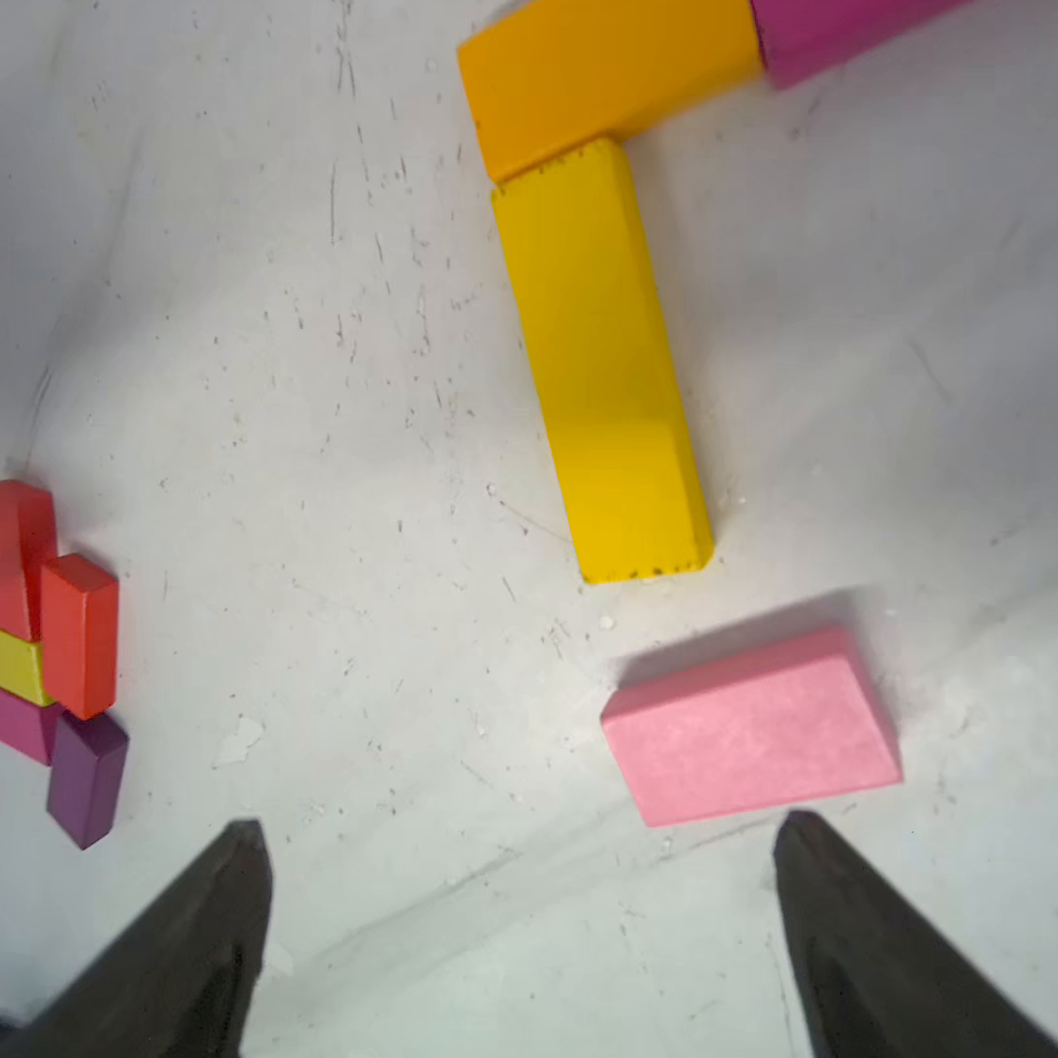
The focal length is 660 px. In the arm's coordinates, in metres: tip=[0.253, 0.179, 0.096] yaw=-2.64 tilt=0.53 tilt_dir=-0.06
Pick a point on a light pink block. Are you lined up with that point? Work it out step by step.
Light pink block: at (765, 729)
Spot straight below the gripper: (666, 634)
Error right in the image ≈ 0.026 m
Error up in the image ≈ -0.011 m
Image right, in the arm's axes = (cos(yaw), sin(yaw)) = (cos(-2.64), sin(-2.64)) = (-0.877, -0.481)
Image up, in the arm's axes = (-sin(yaw), cos(yaw)) = (0.481, -0.877)
Move = error right * image right + error up * image up = 0.026 * (-0.877, -0.481) + (-0.011) * (0.481, -0.877) = (-0.028, -0.003) m
Target = tip + move = (0.253, 0.179) + (-0.028, -0.003) = (0.225, 0.176) m
Length of the move = sqrt((-0.028)^2 + (-0.003)^2) = 0.028 m
Lined up (within 0.02 m)? 0.028 >= 0.02, so no
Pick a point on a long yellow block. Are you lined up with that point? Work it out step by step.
Long yellow block: at (570, 227)
Spot straight below the gripper: (666, 634)
Error right in the image ≈ -0.021 m
Error up in the image ≈ 0.091 m
Image right, in the arm's axes = (cos(yaw), sin(yaw)) = (cos(-2.64), sin(-2.64)) = (-0.877, -0.481)
Image up, in the arm's axes = (-sin(yaw), cos(yaw)) = (0.481, -0.877)
Move = error right * image right + error up * image up = -0.021 * (-0.877, -0.481) + 0.091 * (0.481, -0.877) = (0.062, -0.070) m
Target = tip + move = (0.253, 0.179) + (0.062, -0.070) = (0.315, 0.109) m
Length of the move = sqrt(0.062^2 + (-0.070)^2) = 0.094 m
Lined up (within 0.02 m)? 0.094 >= 0.02, so no
